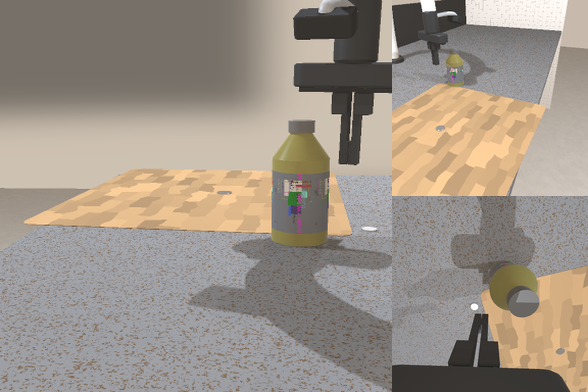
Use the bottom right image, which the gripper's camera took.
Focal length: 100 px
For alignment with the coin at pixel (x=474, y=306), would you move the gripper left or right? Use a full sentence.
Relative to the gripper, the coin at pixel (x=474, y=306) is on the left.
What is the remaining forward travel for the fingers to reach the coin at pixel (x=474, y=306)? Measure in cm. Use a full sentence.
Only counting the approach direction, the coin at pixel (x=474, y=306) is forward of the fingertip plane by 8.4 centimeters.
